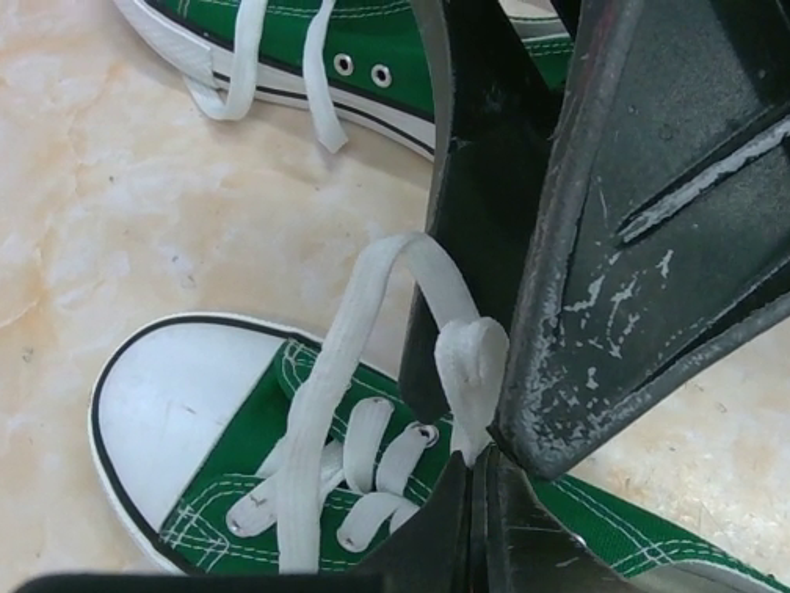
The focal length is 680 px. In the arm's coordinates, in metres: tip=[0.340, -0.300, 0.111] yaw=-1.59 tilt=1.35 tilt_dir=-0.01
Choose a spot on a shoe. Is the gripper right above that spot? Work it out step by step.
Shoe: pixel (250, 47)
Where the gripper would land: (484, 464)
Error right in the image ~ -0.099 m
Error up in the image ~ 0.198 m
Image right, in the arm's axes = (cos(yaw), sin(yaw)) = (cos(-1.59), sin(-1.59)) = (-0.019, -1.000)
Image up, in the arm's axes = (-sin(yaw), cos(yaw)) = (1.000, -0.019)
Move = error right * image right + error up * image up = -0.099 * (-0.019, -1.000) + 0.198 * (1.000, -0.019) = (0.200, 0.095) m
New position = tip + move = (0.340, -0.300) + (0.200, 0.095) = (0.540, -0.205) m
Length of the move = sqrt(0.200**2 + 0.095**2) = 0.221 m
Lined up (within 0.02 m)? 0.221 >= 0.02, so no
